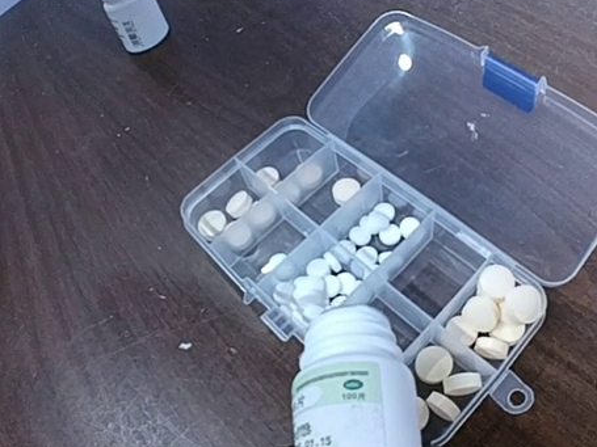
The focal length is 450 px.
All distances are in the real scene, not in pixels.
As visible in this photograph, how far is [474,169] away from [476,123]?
0.088 ft

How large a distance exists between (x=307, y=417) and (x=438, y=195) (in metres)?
0.113

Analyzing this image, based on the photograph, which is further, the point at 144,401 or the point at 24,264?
the point at 24,264

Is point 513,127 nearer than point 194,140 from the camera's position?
Yes

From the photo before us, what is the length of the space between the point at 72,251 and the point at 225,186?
8.3 cm

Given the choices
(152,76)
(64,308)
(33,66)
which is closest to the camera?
(64,308)

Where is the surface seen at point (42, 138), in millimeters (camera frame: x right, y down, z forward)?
(-165, -54, 251)

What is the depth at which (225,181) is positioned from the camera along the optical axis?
0.617ft

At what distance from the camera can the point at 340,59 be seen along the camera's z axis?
0.228 m

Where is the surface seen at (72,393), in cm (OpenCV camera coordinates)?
(-9.4, 6.8, 15.8)

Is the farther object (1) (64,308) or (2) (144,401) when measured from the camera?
(1) (64,308)

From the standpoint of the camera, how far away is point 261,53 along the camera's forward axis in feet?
0.800

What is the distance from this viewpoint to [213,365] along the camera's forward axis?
0.154 meters

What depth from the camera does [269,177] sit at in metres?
0.185

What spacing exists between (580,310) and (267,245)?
119mm

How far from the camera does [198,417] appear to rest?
0.145m

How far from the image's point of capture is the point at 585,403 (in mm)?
117

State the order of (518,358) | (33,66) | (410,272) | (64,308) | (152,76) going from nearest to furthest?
(518,358) < (410,272) < (64,308) < (152,76) < (33,66)

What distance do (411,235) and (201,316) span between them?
8.4 cm

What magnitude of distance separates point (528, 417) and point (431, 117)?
13.4 centimetres

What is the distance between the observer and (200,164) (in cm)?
20.6

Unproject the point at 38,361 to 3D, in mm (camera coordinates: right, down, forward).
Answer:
(-117, 59, 169)

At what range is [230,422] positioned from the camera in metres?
0.141
